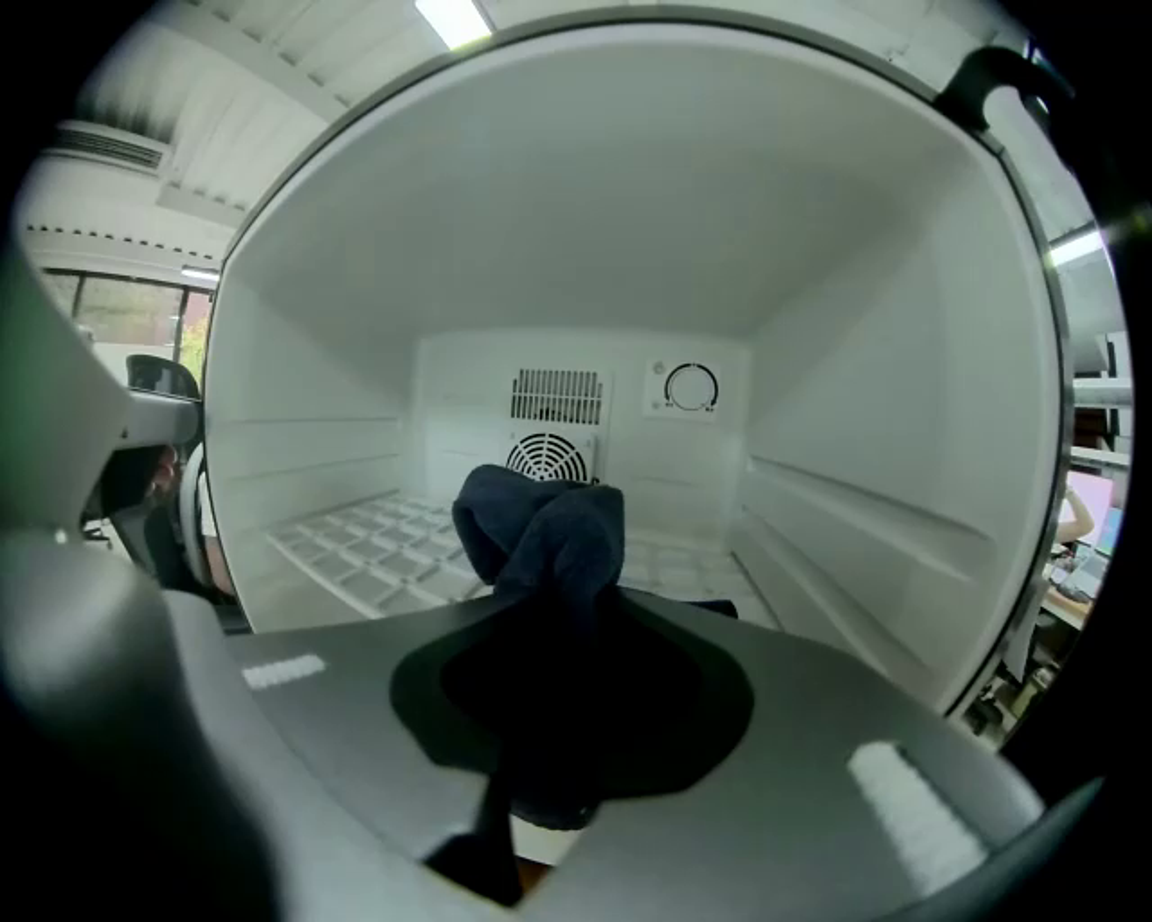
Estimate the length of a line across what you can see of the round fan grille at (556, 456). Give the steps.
Actual size ≈ 7.3 cm
Edge pixels: (508, 454), (584, 458)
Apparent size = √((584 − 508)² + (458 − 454)²) = 76 px
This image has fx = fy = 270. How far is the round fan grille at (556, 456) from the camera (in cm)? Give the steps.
Depth = focal length × actual size ÷ apparent size = 270 × 7.3 ÷ 76 = 25.9 cm
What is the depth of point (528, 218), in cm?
9.5
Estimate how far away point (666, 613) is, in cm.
7.7
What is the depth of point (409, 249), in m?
0.11
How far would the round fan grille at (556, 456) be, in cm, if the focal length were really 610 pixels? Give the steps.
Depth = focal length × actual size ÷ apparent size = 610 × 7.3 ÷ 76 = 58.6 cm
